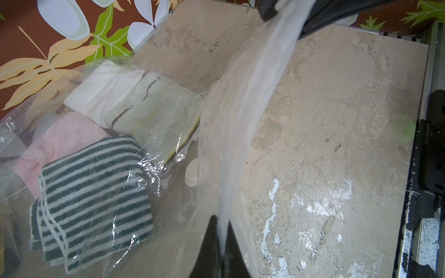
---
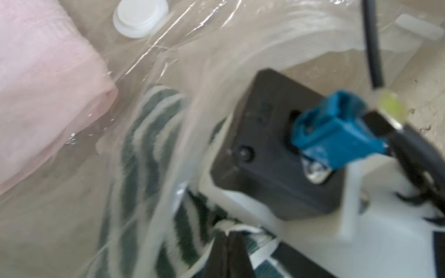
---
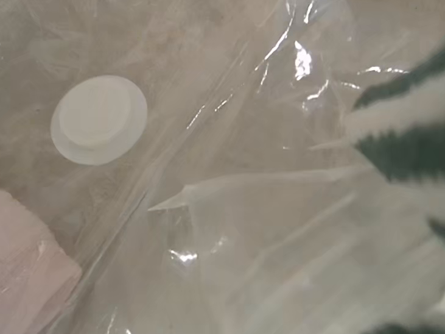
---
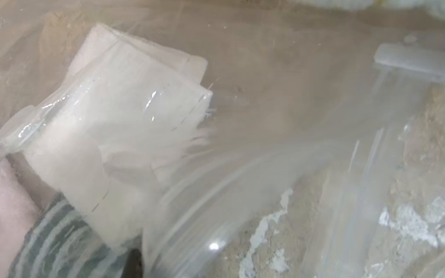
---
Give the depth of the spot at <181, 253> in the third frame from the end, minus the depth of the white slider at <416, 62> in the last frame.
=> -0.098 meters
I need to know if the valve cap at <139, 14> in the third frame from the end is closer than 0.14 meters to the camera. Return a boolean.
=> false
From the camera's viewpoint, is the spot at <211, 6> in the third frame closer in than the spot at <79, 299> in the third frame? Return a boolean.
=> false
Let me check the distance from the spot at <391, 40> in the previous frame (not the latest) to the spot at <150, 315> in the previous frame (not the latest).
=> around 0.246 meters
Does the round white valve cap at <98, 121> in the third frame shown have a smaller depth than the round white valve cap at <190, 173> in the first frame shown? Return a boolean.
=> true
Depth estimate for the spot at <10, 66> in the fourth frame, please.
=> around 0.319 meters
